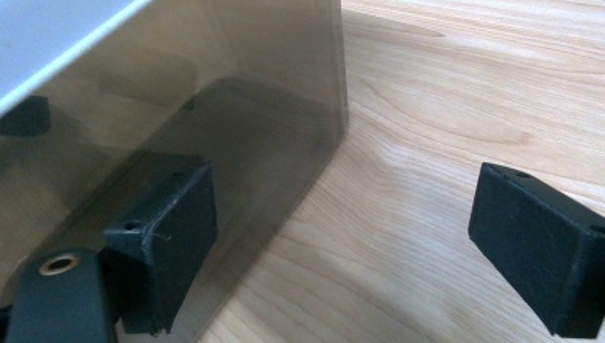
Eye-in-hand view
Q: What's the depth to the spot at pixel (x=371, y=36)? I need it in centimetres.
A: 23 centimetres
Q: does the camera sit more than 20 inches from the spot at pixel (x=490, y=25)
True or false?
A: false
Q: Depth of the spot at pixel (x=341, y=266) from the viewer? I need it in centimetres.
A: 15 centimetres
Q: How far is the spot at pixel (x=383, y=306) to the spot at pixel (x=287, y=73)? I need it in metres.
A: 0.10 metres
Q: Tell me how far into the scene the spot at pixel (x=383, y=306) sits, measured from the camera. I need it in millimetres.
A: 132 millimetres
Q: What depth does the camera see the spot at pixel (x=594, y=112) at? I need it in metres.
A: 0.16 metres
